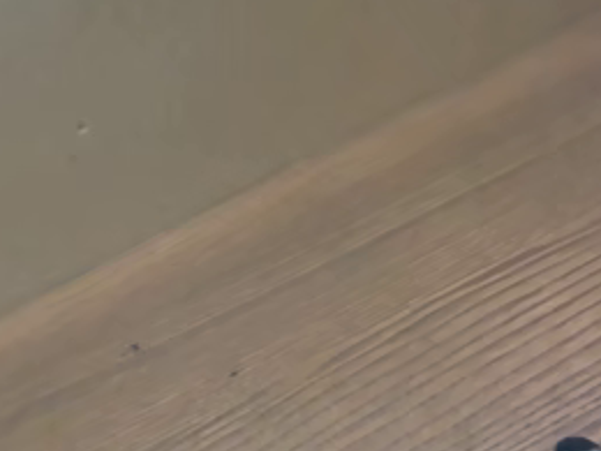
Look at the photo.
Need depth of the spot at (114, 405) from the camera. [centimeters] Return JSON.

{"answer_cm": 44.7}

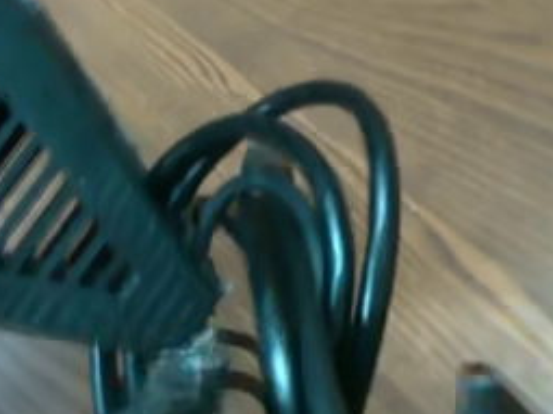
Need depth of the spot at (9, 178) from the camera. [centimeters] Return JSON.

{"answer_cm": 12.7}

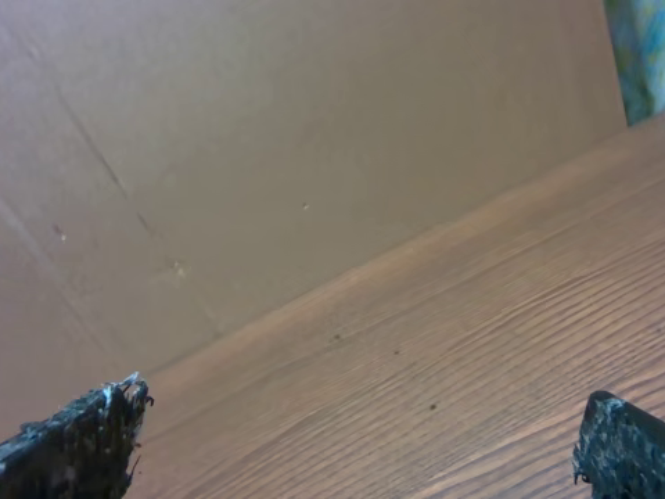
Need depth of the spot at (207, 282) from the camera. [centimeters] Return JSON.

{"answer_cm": 63.3}

